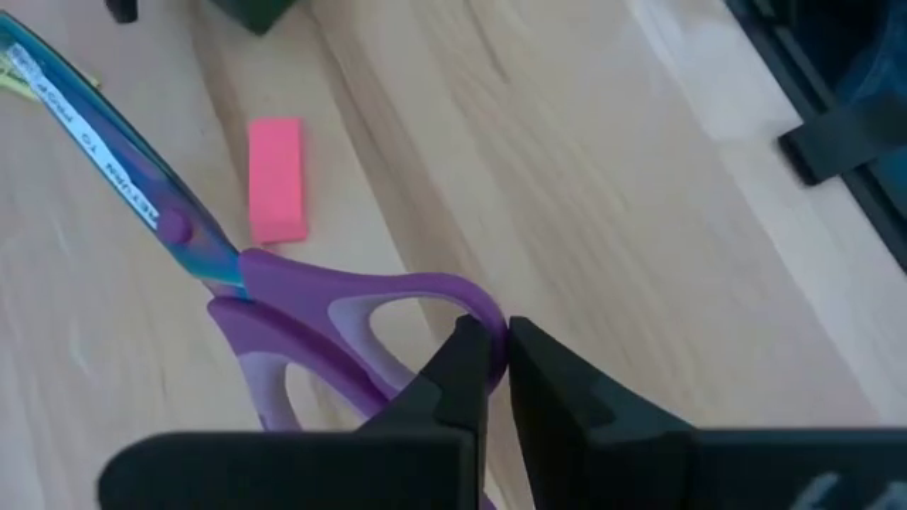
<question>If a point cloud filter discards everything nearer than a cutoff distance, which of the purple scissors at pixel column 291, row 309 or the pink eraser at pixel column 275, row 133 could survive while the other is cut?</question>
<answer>the pink eraser</answer>
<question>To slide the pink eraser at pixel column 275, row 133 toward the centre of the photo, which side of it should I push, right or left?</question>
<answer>left</answer>
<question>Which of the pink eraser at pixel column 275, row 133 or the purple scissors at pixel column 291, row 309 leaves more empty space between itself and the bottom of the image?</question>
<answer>the pink eraser</answer>
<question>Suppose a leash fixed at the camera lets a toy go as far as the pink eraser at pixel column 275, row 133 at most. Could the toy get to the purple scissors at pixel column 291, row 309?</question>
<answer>yes</answer>
